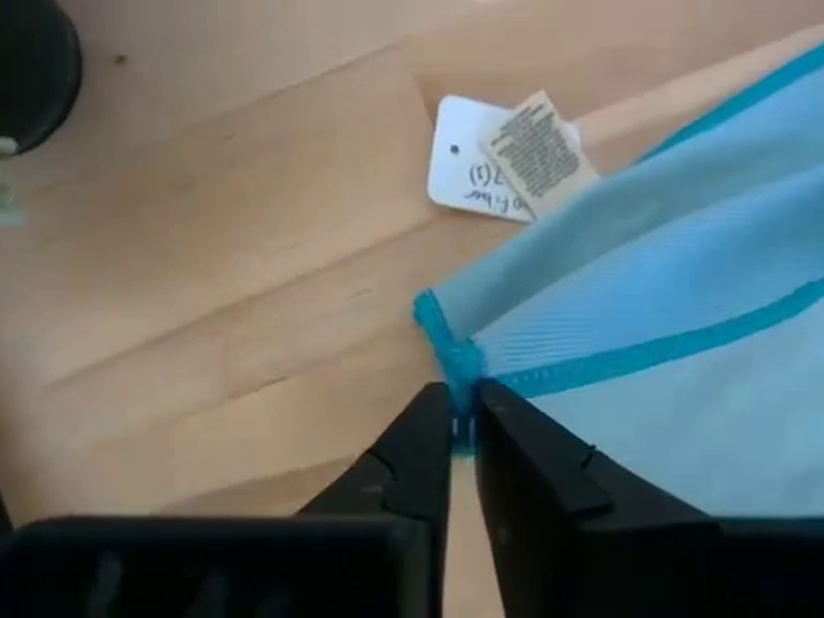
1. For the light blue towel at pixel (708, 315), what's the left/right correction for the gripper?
Right: 8.4 cm
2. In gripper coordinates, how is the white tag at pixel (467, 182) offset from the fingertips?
Right: 1.1 cm, up: 3.4 cm and forward: 8.6 cm
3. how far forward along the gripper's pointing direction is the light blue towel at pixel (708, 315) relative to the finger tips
6.3 cm
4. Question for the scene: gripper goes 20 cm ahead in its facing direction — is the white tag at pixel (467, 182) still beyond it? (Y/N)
N
